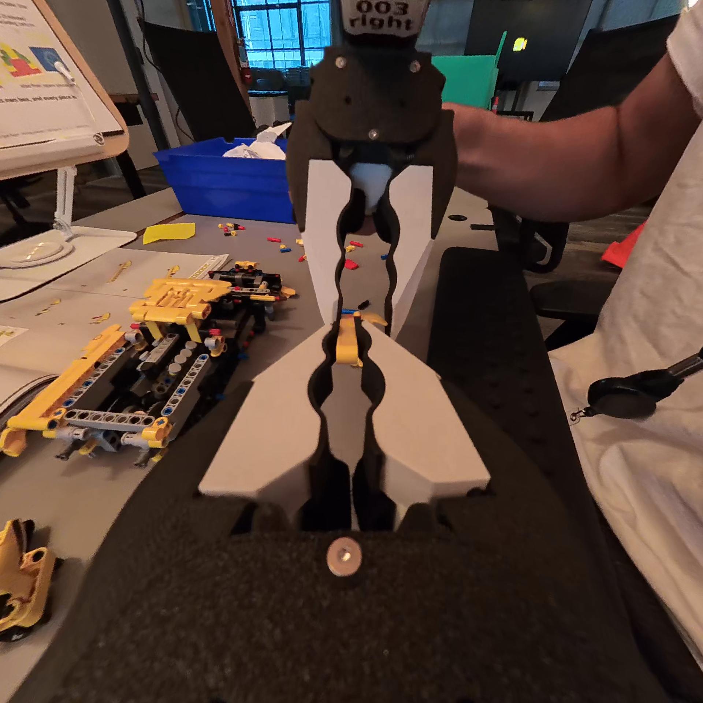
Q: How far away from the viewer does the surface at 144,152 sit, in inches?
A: 149.7in
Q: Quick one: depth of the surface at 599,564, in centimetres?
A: 14.0cm
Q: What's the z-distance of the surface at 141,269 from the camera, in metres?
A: 0.403m
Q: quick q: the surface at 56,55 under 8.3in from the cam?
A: no
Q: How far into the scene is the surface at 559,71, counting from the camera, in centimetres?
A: 435.1cm
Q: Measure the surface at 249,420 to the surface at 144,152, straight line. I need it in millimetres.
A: 5243mm
